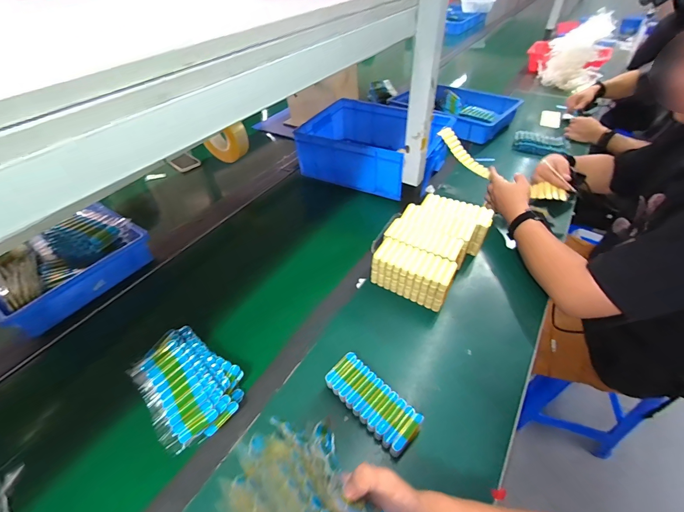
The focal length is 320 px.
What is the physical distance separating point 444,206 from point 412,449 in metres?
0.496

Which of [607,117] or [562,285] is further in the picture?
[607,117]

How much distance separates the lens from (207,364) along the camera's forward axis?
52.8 cm

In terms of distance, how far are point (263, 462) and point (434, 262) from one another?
44.9 centimetres

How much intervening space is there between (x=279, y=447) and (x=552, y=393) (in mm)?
1106

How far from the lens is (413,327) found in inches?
25.54

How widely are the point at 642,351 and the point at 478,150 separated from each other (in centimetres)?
77.6

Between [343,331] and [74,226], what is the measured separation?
670mm

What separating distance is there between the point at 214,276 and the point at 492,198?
1004mm

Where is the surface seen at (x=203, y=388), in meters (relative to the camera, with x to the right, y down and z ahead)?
(-0.214, 0.204, 0.487)

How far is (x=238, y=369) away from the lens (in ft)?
1.754

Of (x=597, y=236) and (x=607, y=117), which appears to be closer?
(x=597, y=236)

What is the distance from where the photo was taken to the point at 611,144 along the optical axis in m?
1.090

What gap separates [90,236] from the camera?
716 mm

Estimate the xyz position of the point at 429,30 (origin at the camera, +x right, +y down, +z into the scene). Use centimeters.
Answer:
(15.7, -40.4, 56.7)

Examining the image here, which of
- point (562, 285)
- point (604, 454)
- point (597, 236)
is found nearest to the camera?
point (562, 285)

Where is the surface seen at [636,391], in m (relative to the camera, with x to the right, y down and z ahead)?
(0.712, 0.328, 0.765)

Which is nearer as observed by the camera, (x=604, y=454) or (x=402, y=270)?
(x=402, y=270)

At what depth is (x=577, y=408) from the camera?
1.207 meters

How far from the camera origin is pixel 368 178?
924mm

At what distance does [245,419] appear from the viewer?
0.521m

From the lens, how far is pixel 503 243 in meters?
0.811

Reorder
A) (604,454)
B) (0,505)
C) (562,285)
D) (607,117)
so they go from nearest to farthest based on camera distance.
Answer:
1. (0,505)
2. (562,285)
3. (604,454)
4. (607,117)
